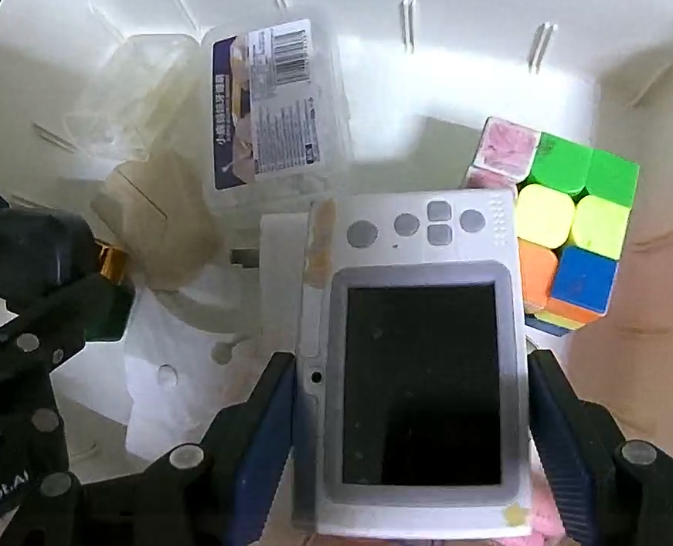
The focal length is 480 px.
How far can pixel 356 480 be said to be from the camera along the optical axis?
100 millimetres

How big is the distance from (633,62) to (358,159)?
0.419 ft

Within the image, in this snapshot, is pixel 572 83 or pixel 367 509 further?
pixel 572 83

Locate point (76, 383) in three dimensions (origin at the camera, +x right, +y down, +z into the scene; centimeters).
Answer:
(-13.7, 5.8, 21.8)

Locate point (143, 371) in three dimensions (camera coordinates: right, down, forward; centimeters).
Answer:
(-8.3, 4.2, 18.9)

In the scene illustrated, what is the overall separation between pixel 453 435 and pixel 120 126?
0.726ft

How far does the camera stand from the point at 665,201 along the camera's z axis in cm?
15.3

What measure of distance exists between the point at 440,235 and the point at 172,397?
0.133 metres

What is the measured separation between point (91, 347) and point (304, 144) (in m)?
0.149

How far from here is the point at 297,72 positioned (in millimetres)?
174

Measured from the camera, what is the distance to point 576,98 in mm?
184

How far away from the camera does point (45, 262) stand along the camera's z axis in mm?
135

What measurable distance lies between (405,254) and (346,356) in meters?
0.028

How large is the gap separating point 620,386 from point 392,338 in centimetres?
12.0

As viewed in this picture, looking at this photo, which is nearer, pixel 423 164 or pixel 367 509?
pixel 367 509

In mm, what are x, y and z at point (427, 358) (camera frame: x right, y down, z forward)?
(20, 19, 104)

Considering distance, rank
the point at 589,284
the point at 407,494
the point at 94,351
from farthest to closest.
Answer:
the point at 94,351, the point at 589,284, the point at 407,494

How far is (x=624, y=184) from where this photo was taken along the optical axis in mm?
125

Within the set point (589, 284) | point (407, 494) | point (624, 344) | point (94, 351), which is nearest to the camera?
point (407, 494)

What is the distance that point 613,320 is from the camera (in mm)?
173

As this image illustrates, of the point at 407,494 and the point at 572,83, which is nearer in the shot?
the point at 407,494

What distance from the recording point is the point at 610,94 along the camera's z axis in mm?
179

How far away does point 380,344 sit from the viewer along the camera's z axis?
108 millimetres
